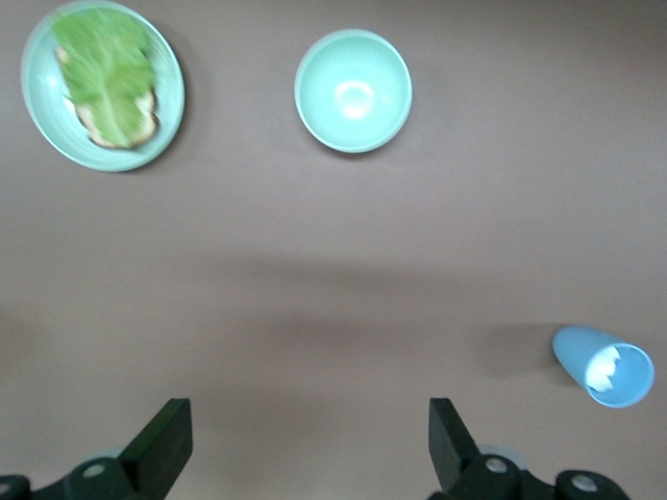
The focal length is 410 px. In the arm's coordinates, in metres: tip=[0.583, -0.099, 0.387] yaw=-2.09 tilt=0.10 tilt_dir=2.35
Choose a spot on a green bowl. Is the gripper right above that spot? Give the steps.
Green bowl: pixel (352, 88)
Spot straight below the gripper: (337, 246)
Offset right in the image: about 0.023 m
Offset up in the image: about 0.203 m
Image right, in the arm's axes = (cos(yaw), sin(yaw)) = (cos(-2.09), sin(-2.09)) = (-0.496, -0.868)
Image up, in the arm's axes = (-sin(yaw), cos(yaw)) = (0.868, -0.496)
Move = offset right * image right + offset up * image up = 0.023 * (-0.496, -0.868) + 0.203 * (0.868, -0.496) = (0.165, -0.121) m
New position = tip + move = (0.583, -0.099) + (0.165, -0.121) = (0.748, -0.220) m
Distance to move = sqrt(0.165^2 + (-0.121)^2) = 0.205 m
Lined up (within 0.02 m)? 0.205 >= 0.02, so no
